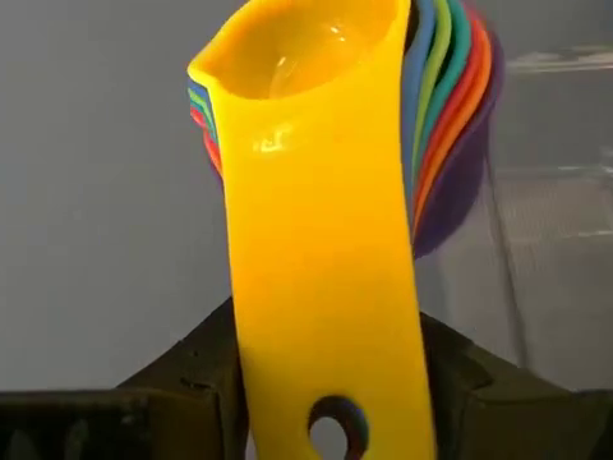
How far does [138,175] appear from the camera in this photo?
285mm

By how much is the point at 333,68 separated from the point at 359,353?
5.8 cm

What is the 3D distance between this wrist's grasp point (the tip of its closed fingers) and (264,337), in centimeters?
3.6

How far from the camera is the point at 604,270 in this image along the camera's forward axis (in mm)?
294

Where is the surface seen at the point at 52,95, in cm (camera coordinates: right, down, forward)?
(-19.0, -10.1, 29.6)

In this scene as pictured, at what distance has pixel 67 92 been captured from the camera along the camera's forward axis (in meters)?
0.297

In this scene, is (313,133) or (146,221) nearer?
(313,133)

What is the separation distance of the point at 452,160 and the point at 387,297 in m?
0.037

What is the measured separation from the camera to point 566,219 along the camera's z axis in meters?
0.302

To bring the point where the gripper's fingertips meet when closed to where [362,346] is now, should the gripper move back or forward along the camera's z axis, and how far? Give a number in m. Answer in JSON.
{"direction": "back", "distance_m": 0.036}

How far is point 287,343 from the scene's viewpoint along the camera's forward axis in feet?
0.246

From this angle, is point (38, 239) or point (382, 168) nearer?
point (382, 168)

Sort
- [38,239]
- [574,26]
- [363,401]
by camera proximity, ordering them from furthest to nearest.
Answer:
[574,26]
[38,239]
[363,401]

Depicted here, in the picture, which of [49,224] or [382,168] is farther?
[49,224]

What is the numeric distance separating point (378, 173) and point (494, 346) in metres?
0.240

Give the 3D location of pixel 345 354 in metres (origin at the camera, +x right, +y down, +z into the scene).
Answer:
(0.007, 0.022, 0.074)

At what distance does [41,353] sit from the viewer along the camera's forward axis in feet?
0.813

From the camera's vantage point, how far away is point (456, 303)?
27.9cm

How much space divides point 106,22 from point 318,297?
1.114 ft

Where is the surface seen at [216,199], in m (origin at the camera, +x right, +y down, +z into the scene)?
(-0.063, -0.021, 0.285)

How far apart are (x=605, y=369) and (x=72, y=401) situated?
12.96 inches

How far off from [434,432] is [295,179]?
50 mm

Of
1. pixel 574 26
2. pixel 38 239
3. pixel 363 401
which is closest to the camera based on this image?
pixel 363 401

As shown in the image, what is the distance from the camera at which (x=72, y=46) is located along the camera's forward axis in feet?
1.011

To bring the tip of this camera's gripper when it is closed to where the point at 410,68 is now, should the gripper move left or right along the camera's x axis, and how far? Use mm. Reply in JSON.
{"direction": "right", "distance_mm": 18}

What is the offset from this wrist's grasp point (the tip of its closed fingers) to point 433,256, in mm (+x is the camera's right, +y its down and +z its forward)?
(84, -2, 176)

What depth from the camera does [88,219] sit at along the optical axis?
273 mm
